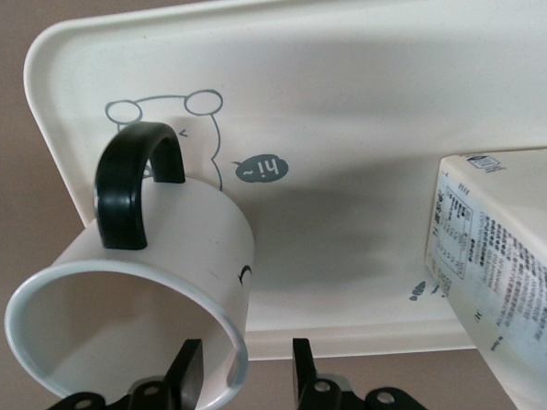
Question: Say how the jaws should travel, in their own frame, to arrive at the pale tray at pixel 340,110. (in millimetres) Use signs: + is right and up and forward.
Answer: (45, 117, 20)

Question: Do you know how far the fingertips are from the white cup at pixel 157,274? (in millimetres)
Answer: 69

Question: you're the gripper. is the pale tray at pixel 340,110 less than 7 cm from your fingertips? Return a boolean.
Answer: false

